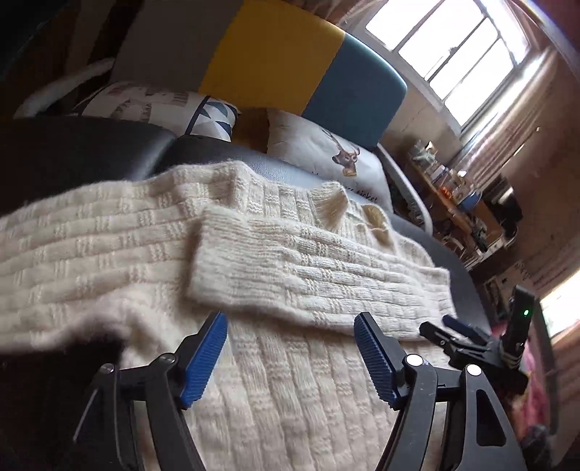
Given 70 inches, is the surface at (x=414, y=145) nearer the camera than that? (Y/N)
Y
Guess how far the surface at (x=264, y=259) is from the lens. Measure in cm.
16.4 centimetres
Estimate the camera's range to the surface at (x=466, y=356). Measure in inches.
5.8 inches
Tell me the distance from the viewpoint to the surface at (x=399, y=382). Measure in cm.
6.2 centimetres
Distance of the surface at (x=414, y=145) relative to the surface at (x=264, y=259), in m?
1.377 metres
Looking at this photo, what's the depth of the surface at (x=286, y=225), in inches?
7.7 inches
